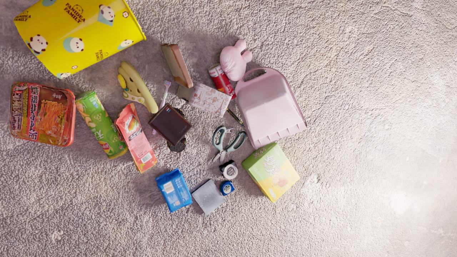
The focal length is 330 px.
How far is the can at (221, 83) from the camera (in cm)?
115.6
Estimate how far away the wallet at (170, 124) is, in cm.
109.5
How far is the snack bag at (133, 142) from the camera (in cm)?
105.7
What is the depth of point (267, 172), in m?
1.29
